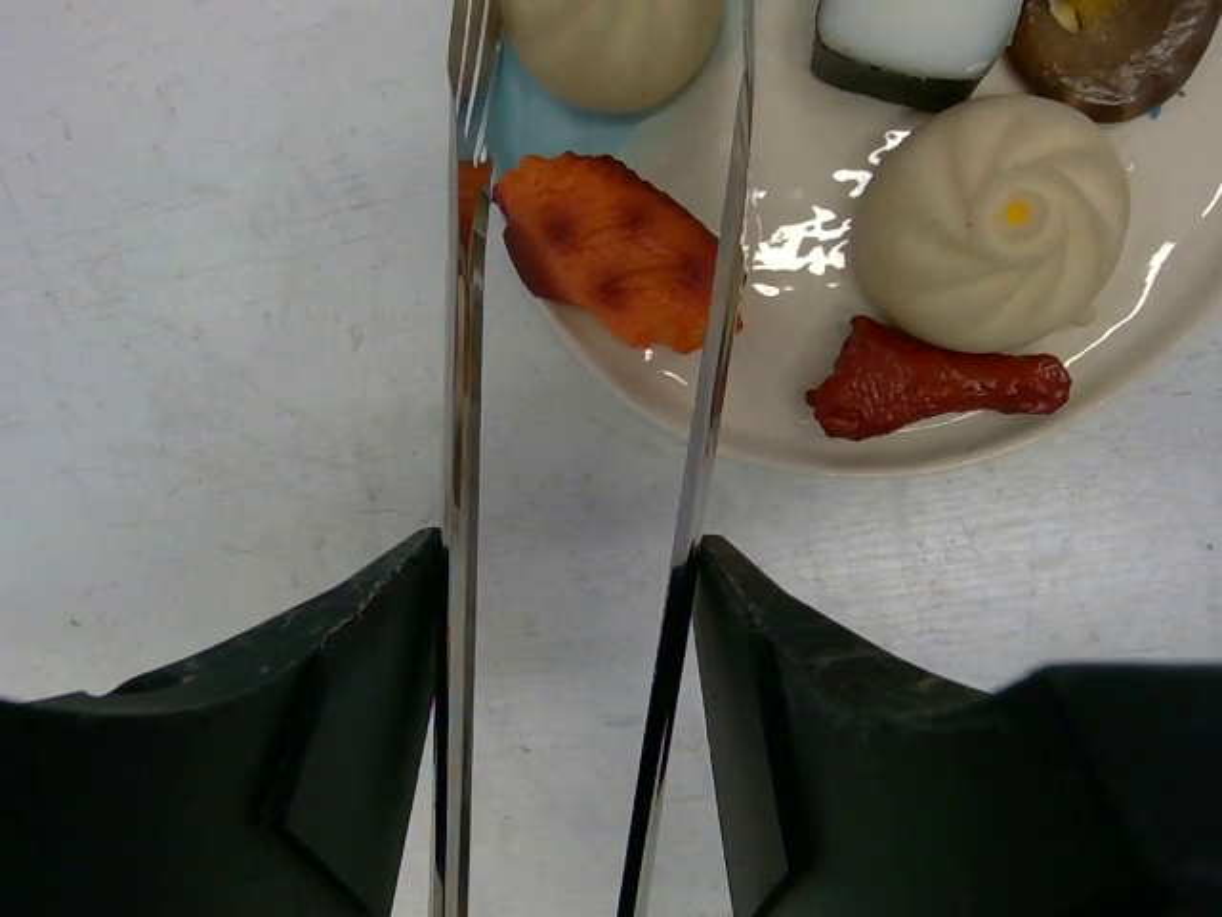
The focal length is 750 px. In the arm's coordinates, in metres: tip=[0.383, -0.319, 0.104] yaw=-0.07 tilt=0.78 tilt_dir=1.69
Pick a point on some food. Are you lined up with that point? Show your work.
Food: pixel (604, 56)
Spot straight below the gripper: (632, 484)
Error right in the picture: about -0.002 m
Error up in the picture: about 0.113 m
Picture right, in the arm's axes = (cos(yaw), sin(yaw)) = (cos(-0.07), sin(-0.07)) = (0.998, -0.070)
Picture up, in the arm's axes = (-sin(yaw), cos(yaw)) = (0.070, 0.998)
Move = error right * picture right + error up * picture up = -0.002 * (0.998, -0.070) + 0.113 * (0.070, 0.998) = (0.006, 0.113) m
Goal = tip + move = (0.383, -0.319) + (0.006, 0.113) = (0.389, -0.206) m
Distance to move = sqrt(0.006^2 + 0.113^2) = 0.113 m
Lined up (within 0.02 m)? 0.113 >= 0.02, so no
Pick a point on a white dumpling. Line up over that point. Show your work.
White dumpling: pixel (990, 224)
Spot straight below the gripper: (632, 484)
Error right in the picture: about 0.085 m
Error up in the picture: about 0.068 m
Picture right, in the arm's axes = (cos(yaw), sin(yaw)) = (cos(-0.07), sin(-0.07)) = (0.998, -0.070)
Picture up, in the arm's axes = (-sin(yaw), cos(yaw)) = (0.070, 0.998)
Move = error right * picture right + error up * picture up = 0.085 * (0.998, -0.070) + 0.068 * (0.070, 0.998) = (0.090, 0.062) m
Goal = tip + move = (0.383, -0.319) + (0.090, 0.062) = (0.473, -0.257) m
Distance to move = sqrt(0.090^2 + 0.062^2) = 0.109 m
Lined up before the move (within 0.02 m)? 0.109 >= 0.02, so no
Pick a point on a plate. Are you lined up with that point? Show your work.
Plate: pixel (821, 134)
Spot straight below the gripper: (632, 484)
Error right in the picture: about 0.052 m
Error up in the picture: about 0.100 m
Picture right, in the arm's axes = (cos(yaw), sin(yaw)) = (cos(-0.07), sin(-0.07)) = (0.998, -0.070)
Picture up, in the arm's axes = (-sin(yaw), cos(yaw)) = (0.070, 0.998)
Move = error right * picture right + error up * picture up = 0.052 * (0.998, -0.070) + 0.100 * (0.070, 0.998) = (0.059, 0.096) m
Goal = tip + move = (0.383, -0.319) + (0.059, 0.096) = (0.442, -0.223) m
Distance to move = sqrt(0.059^2 + 0.096^2) = 0.113 m
Lined up (within 0.02 m)? 0.113 >= 0.02, so no
